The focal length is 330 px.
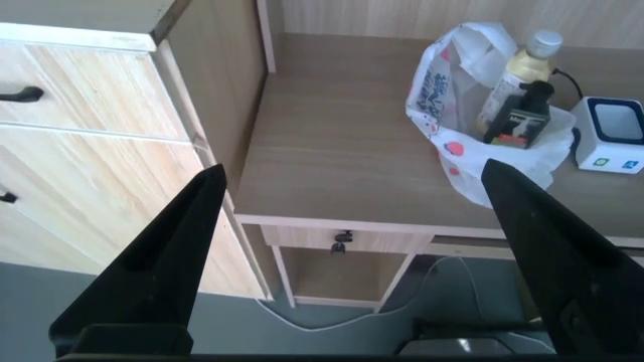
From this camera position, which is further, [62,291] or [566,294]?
[62,291]

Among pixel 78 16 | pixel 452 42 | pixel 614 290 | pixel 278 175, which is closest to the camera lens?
pixel 614 290

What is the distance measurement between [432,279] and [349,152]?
0.797 m

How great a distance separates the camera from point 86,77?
1.163 feet

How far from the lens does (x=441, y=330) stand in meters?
1.081

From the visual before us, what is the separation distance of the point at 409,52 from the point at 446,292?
81.8 cm

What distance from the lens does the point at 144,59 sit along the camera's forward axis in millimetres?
324

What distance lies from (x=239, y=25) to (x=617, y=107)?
63.2 centimetres

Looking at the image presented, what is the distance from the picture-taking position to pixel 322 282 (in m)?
1.052

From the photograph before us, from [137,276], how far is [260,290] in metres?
0.952

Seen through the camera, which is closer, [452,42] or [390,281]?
[452,42]

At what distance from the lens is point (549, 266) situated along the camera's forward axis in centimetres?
9.2

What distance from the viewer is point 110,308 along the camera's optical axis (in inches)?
2.84

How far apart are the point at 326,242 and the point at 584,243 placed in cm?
50.4

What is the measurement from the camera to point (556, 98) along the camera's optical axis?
0.657 meters

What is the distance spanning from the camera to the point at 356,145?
0.575m

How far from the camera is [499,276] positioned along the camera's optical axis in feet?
3.873

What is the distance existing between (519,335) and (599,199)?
74.6 centimetres

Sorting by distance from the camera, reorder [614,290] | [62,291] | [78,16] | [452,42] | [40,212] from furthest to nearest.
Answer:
[62,291] → [40,212] → [452,42] → [78,16] → [614,290]

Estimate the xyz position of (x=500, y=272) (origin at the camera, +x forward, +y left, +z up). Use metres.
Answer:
(1.190, -0.645, -0.303)

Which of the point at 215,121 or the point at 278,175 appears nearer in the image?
the point at 215,121

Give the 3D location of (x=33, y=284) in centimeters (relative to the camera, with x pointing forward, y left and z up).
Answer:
(120.8, 104.4, -35.0)

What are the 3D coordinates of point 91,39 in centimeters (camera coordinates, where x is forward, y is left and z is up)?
(31.1, 21.6, 14.0)
